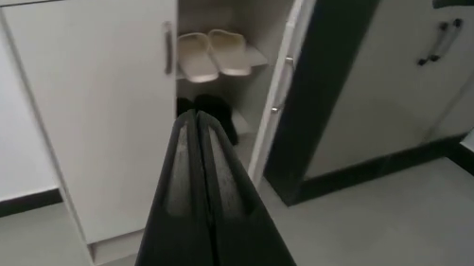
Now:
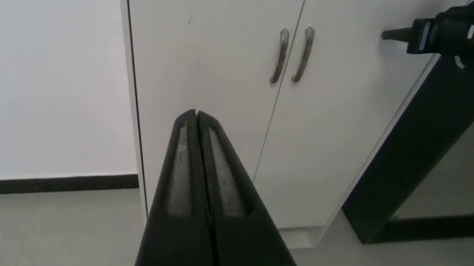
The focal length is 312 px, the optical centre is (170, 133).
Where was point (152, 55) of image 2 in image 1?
[40, 61]
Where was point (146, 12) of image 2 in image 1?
[22, 19]
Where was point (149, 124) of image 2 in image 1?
[55, 131]
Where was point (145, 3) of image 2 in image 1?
[19, 10]
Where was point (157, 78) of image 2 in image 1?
[51, 83]
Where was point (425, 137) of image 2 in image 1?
[314, 103]
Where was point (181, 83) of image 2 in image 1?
[77, 86]
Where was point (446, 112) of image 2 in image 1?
[324, 78]
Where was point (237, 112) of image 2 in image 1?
[142, 105]
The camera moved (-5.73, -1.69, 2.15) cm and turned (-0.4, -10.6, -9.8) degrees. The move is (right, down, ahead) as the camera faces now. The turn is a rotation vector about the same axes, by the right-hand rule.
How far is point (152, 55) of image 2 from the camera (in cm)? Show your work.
Same point in image 1: (40, 61)
Lens distortion: small
Without the rotation = (40, 61) rotated by (0.4, 10.6, 9.8) degrees = (116, 47)
Disparity in x = 116 - 152 = -36 px
Pixels from centre = 116 - 170 = -54 px
Depth = (focal length * move right - pixels from centre * move ahead) / disparity = (312 * (-5.73) - (-54) * 2.15) / (-36) = (-1787.76 - (-116.1)) / (-36) = -1671.66 / (-36) = 46.4 cm
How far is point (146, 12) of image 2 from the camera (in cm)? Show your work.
Same point in image 1: (22, 19)
Lens distortion: small
Without the rotation = (22, 19) rotated by (0.4, 10.6, 9.8) degrees = (107, 6)
Disparity in x = 107 - 146 = -39 px
Pixels from centre = 107 - 170 = -63 px
Depth = (focal length * move right - pixels from centre * move ahead) / disparity = (312 * (-5.73) - (-63) * 2.15) / (-39) = (-1787.76 - (-135.45)) / (-39) = -1652.31 / (-39) = 42.4 cm
